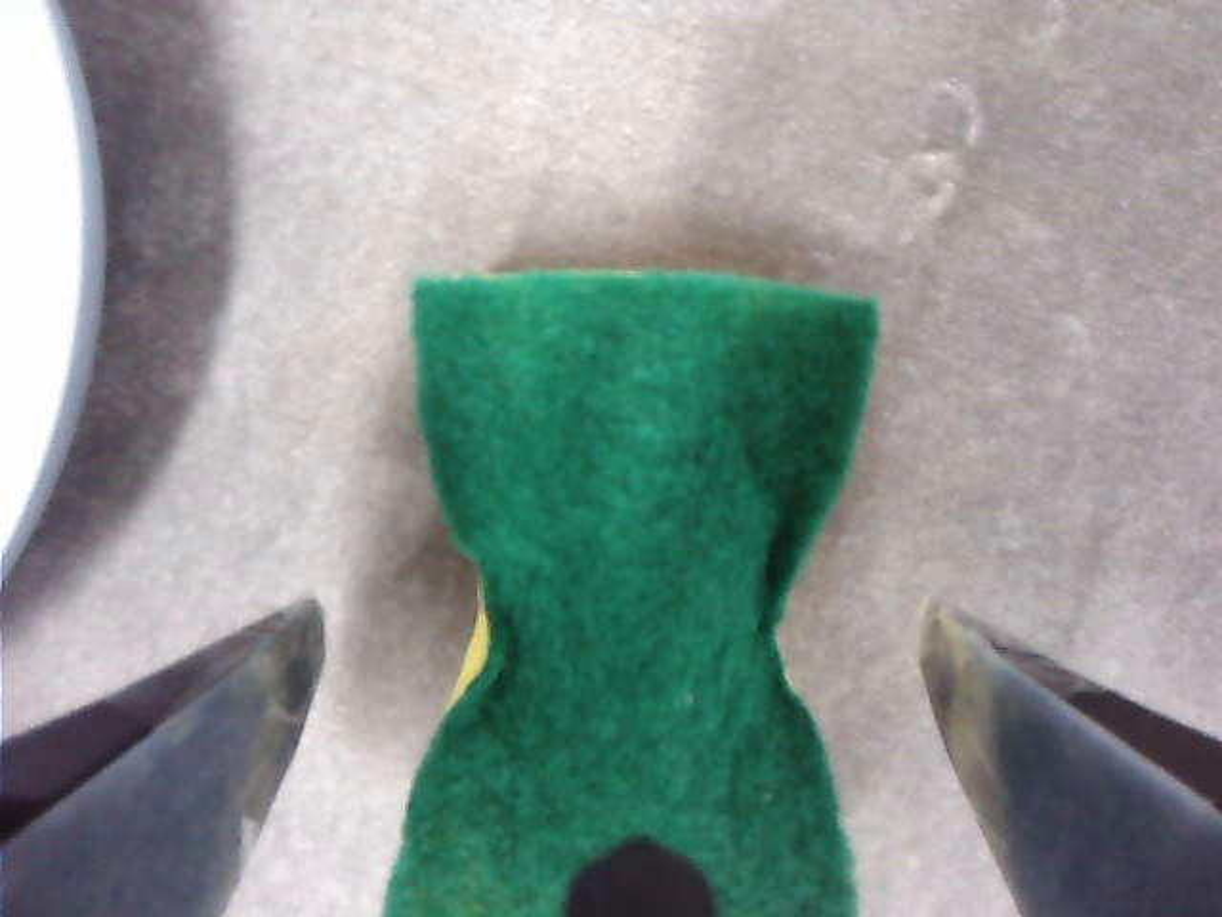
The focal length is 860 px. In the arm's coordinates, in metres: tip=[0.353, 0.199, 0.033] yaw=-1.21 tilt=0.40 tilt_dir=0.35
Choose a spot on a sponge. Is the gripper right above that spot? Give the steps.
Sponge: pixel (638, 575)
Where the gripper would land: (625, 622)
Error right in the image ≈ 0.002 m
Error up in the image ≈ 0.008 m
Image right, in the arm's axes = (cos(yaw), sin(yaw)) = (cos(-1.21), sin(-1.21)) = (0.353, -0.936)
Image up, in the arm's axes = (-sin(yaw), cos(yaw)) = (0.936, 0.353)
Move = error right × image right + error up × image up = 0.002 × (0.353, -0.936) + 0.008 × (0.936, 0.353) = (0.008, 0.001) m
New position = tip + move = (0.353, 0.199) + (0.008, 0.001) = (0.361, 0.200) m
Distance to move = √(0.008² + 0.001²) = 0.008 m
Lined up (within 0.02 m)? 0.008 < 0.02, so yes
